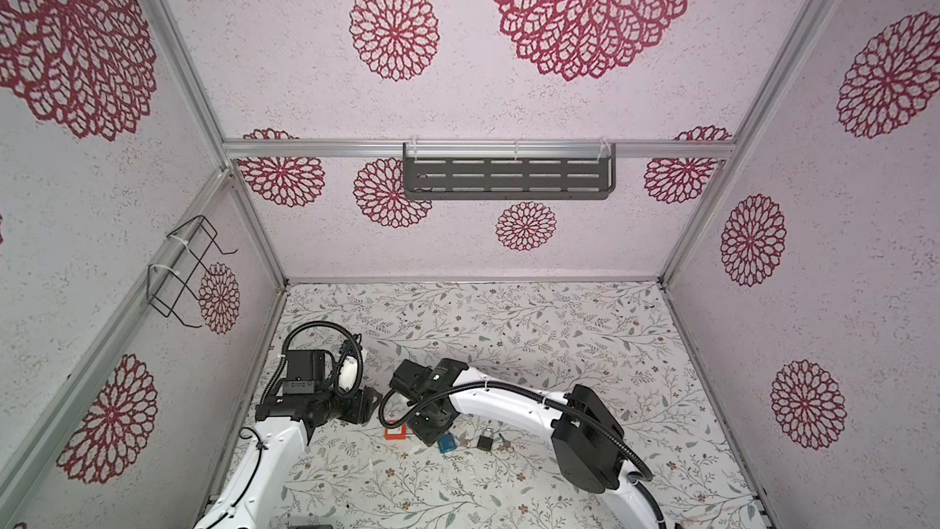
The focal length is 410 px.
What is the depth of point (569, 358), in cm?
106.8
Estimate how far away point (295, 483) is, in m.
0.863
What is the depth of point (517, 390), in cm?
59.5
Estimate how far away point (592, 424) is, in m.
0.583
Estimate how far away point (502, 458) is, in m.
0.899
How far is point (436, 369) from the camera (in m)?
0.681
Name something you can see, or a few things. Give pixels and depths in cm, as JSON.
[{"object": "black small padlock", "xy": [486, 444], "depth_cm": 91.5}]
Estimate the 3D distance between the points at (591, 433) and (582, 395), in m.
0.062
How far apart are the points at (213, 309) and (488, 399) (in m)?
0.715
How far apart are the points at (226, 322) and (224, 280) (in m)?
0.103
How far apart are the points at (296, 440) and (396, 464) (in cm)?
37.2
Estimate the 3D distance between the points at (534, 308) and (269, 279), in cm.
79.3
